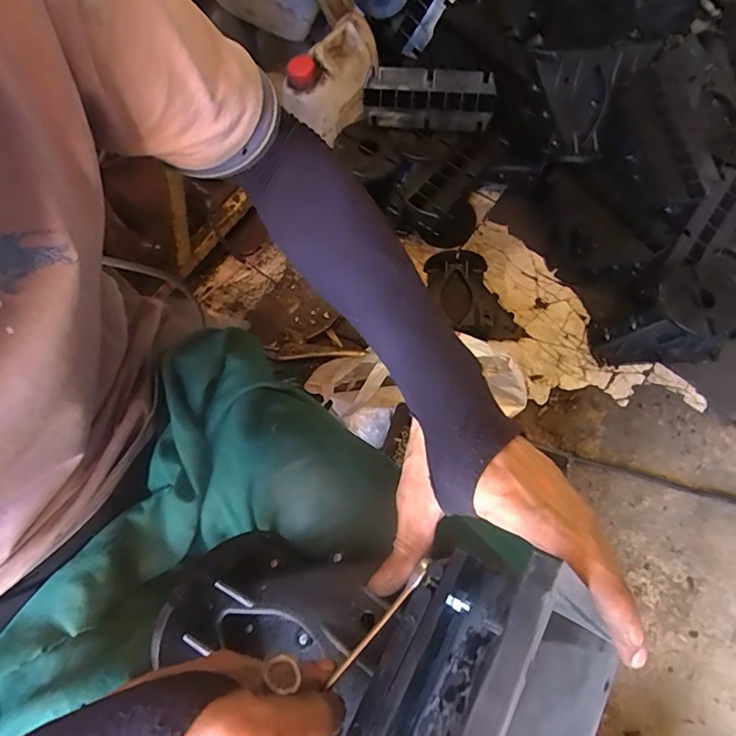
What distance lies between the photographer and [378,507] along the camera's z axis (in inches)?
13.93

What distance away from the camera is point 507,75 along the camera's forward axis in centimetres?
82.9

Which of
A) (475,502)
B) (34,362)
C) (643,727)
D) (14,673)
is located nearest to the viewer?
(475,502)

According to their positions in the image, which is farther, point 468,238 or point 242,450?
point 468,238

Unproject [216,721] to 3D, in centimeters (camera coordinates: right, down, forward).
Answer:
(-5.7, 13.4, 18.3)

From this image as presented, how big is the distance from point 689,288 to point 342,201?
63.8 cm

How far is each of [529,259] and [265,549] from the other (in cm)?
77.1

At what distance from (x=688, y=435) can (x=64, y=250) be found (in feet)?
2.902

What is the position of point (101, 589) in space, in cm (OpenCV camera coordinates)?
(-20.0, 16.6, 36.5)

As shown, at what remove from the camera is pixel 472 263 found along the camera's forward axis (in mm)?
885

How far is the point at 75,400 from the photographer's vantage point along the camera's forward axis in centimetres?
31.5

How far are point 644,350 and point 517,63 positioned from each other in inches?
20.34

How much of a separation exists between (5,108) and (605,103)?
0.839 metres

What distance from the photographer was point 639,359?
2.773 ft

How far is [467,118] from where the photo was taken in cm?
80.9

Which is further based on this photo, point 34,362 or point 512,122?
point 512,122

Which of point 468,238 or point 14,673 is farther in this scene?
point 468,238

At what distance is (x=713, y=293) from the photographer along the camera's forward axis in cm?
71.9

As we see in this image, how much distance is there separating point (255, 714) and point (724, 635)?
77.5 centimetres

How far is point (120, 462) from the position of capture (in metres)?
0.386

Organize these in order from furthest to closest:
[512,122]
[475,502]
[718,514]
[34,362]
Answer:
[512,122] > [718,514] > [34,362] > [475,502]

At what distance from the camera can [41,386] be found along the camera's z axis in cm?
28.4

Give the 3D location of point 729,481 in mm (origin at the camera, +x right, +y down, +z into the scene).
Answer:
(570, 180, 766)
